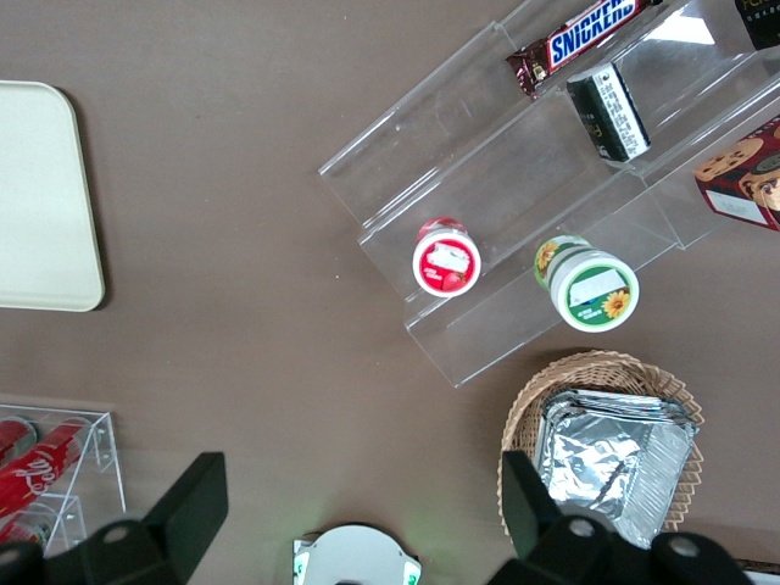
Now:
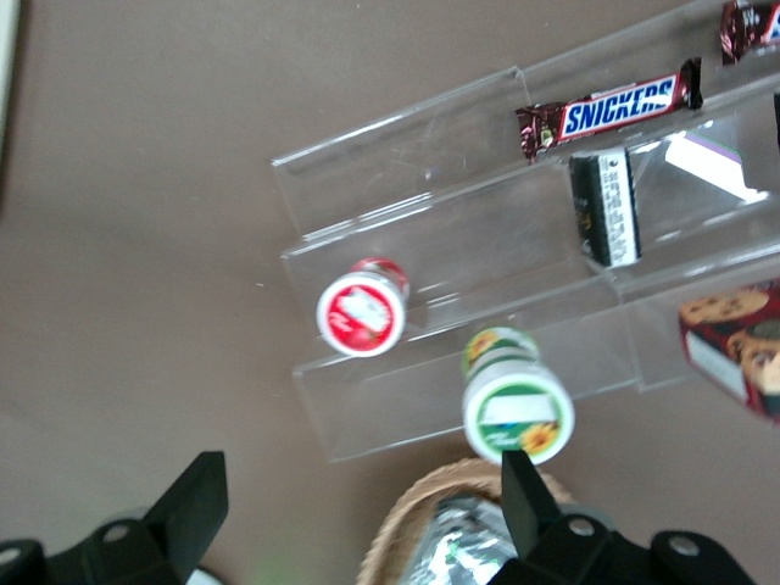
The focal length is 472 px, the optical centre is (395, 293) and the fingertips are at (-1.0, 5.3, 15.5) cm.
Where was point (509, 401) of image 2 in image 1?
[586, 283]
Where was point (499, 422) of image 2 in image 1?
[583, 301]
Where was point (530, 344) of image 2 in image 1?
[584, 241]
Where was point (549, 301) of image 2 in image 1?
[587, 204]
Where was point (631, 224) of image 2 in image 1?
[635, 120]
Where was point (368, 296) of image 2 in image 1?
[448, 247]
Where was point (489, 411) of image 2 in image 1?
[573, 296]
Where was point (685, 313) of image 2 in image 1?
[700, 176]
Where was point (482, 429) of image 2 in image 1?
[572, 311]
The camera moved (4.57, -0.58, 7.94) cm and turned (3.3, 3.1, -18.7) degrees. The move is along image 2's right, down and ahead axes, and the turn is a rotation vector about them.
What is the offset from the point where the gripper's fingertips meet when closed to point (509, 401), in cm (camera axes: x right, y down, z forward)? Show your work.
In image 1: (586, 283)
Lens distortion: small
Without the rotation = (586, 283) rotated by (-3.3, -3.1, 18.7) degrees = (547, 366)
Shift in x = 547 - 509 = 38 px
Pixels from centre = 547 - 395 = 152 px
Depth = (focal length · move right - pixels from centre · move ahead) / shift = (472 · 4.57 - 152 · 7.94) / 38 = (2157.04 - 1206.88) / 38 = 950.16 / 38 = 25.0 cm
Right of the camera = (x - centre x) · depth / focal length = (509 - 395) · 25.0 / 472 = 6.0 cm
Down from the camera = (y - centre y) · depth / focal length = (401 - 293) · 25.0 / 472 = 5.7 cm
Offset = (right, down, depth) - fingertips = (6.0, 5.7, 25.0) - (-1.0, 5.3, 15.5) = (7.0, 0.4, 9.5) cm
Between the fingers? no
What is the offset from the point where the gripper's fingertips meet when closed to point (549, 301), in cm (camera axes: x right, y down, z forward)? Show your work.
In image 1: (587, 204)
Lens distortion: small, but the point shifts too little to triangulate reliably
Depth ≈ 37.2 cm
Right of the camera = (x - centre x) · depth / focal length = (549 - 395) · 37.2 / 472 = 12.1 cm
Down from the camera = (y - centre y) · depth / focal length = (301 - 293) · 37.2 / 472 = 0.6 cm
Offset = (right, down, depth) - fingertips = (12.1, 0.6, 37.2) - (-1.0, 5.3, 15.5) = (13.1, -4.7, 21.7) cm
Between the fingers? no
